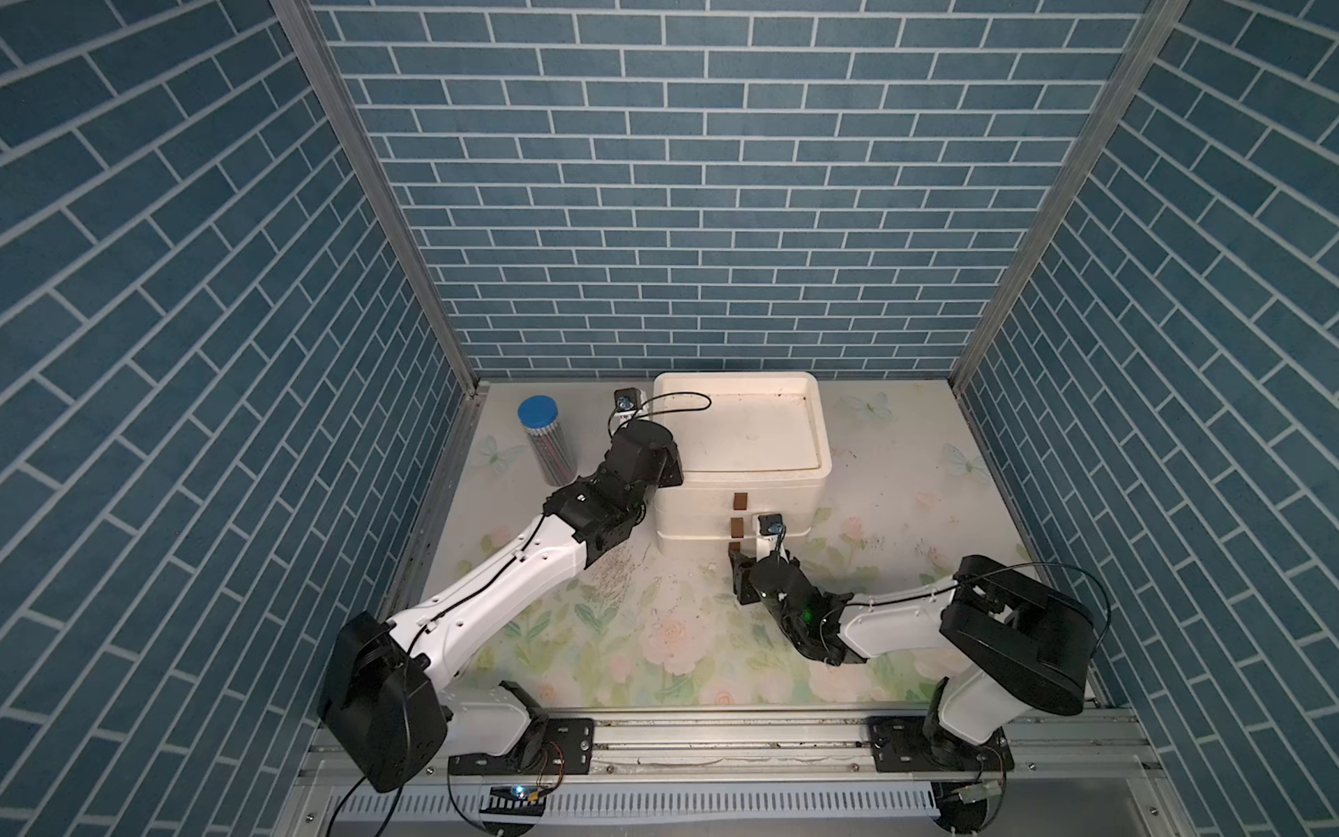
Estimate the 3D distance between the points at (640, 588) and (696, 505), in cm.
21.9
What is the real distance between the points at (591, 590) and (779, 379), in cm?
49.5
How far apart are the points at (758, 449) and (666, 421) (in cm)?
15.7
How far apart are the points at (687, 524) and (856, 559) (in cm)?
33.3
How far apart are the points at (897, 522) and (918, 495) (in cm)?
8.6
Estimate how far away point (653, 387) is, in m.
0.845
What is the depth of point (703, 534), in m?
0.900
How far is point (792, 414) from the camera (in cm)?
86.0
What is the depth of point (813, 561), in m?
0.941
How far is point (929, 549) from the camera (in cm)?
96.7
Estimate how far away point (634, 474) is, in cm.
58.2
